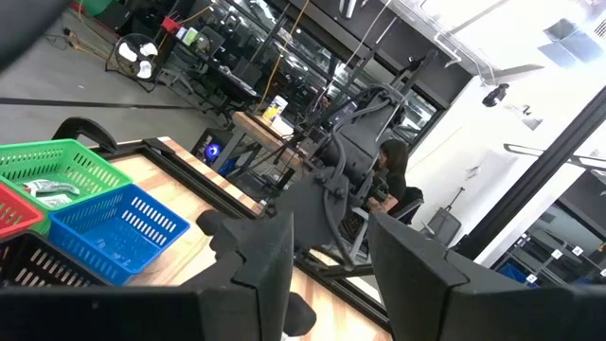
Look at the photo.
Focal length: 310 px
1. Checking: how far is the surface at (133, 14) from my camera right now? Answer in feet.
About 14 ft.
2. Checking: how far is the surface at (47, 85) from my camera right now? Answer in feet.
About 8 ft.
3. Checking: how far is the surface at (555, 216) from my camera right now? Answer in feet.
About 12 ft.
4. Checking: how far is the surface at (250, 70) from my camera right now? Answer in feet.
About 13 ft.
5. Checking: how far is the surface at (466, 188) from my camera right now? Answer in feet.
About 12 ft.
6. Checking: how far is the surface at (71, 44) from my camera right now? Answer in feet.
About 11 ft.
7. From the viewpoint of this shot, is the surface at (162, 231) under 0.7 ft away? Yes or no?
No.
